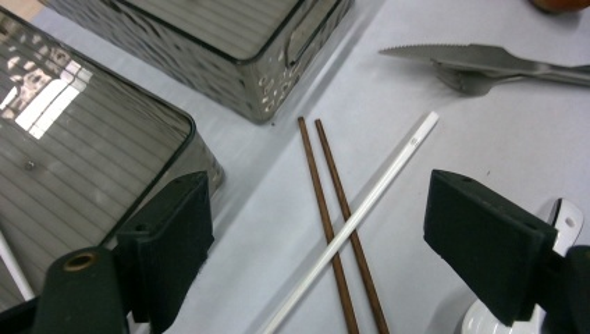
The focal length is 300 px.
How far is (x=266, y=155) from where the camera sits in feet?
0.73

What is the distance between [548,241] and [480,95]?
0.21 m

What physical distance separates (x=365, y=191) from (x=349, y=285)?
0.211 ft

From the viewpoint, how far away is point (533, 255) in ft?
0.21

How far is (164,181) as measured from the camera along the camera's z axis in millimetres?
144

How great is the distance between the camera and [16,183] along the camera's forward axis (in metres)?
0.22

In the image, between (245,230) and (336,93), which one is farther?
(336,93)

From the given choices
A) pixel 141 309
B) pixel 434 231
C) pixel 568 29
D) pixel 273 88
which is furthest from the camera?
pixel 568 29

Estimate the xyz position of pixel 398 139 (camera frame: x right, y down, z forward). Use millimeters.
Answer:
(77, -21, 225)

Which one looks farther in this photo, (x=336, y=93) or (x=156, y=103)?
(x=336, y=93)

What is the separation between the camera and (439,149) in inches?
8.73

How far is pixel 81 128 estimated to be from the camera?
0.756ft

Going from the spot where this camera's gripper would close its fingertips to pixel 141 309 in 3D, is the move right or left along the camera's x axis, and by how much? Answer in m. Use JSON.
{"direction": "left", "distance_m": 0.044}

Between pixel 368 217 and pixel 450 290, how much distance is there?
0.223 ft

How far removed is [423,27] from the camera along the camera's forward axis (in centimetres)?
25.5

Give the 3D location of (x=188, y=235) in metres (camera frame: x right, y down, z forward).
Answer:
(-0.029, 0.018, 0.081)

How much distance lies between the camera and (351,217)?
20.4 cm

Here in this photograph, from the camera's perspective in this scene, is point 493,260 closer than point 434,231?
Yes

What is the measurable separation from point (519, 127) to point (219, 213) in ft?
0.76

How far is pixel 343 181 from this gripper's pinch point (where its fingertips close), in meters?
0.10

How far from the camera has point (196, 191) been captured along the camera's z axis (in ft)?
0.28

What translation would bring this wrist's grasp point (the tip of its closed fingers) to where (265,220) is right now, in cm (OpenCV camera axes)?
(-3.0, 2.9, 9.5)

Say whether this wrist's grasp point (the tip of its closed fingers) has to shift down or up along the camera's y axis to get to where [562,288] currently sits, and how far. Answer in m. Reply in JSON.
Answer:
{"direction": "down", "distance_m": 0.017}

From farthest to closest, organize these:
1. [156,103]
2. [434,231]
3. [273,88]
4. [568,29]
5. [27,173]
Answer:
[568,29] → [27,173] → [273,88] → [156,103] → [434,231]

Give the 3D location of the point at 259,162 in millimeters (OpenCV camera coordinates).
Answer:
(-26, -4, 222)

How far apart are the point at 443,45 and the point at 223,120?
0.578ft

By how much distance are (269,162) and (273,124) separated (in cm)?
3.0
